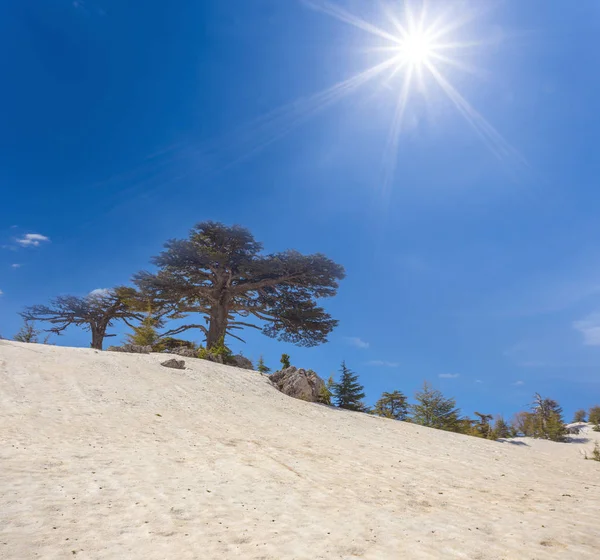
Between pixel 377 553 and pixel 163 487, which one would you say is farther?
pixel 163 487

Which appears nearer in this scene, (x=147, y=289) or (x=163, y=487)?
(x=163, y=487)

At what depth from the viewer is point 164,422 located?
8.90 m

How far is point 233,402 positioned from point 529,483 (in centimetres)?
867

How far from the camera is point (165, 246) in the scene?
2512cm

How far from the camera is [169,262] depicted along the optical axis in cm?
2503

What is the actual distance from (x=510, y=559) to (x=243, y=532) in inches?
106

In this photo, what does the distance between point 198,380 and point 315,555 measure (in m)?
11.8

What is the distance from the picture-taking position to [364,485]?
5801 millimetres

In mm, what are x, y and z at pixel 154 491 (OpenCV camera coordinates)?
(-2016, 2931, 4859)

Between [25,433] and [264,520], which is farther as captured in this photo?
[25,433]

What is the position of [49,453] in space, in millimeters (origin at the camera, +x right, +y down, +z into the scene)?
(-4230, 2930, 5922)

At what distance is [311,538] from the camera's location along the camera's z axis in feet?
12.2

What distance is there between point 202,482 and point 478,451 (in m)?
8.86

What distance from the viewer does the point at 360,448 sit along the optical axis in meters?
8.77

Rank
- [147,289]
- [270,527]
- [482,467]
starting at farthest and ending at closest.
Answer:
1. [147,289]
2. [482,467]
3. [270,527]

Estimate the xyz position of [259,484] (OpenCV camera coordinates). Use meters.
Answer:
(-0.64, 3.22, 5.52)

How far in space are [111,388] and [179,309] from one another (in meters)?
15.8

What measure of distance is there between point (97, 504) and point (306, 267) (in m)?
20.8

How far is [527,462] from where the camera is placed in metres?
9.52

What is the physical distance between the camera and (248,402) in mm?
12523

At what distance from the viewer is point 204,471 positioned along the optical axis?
19.5ft

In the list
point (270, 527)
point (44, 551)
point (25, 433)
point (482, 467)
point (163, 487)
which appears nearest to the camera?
point (44, 551)
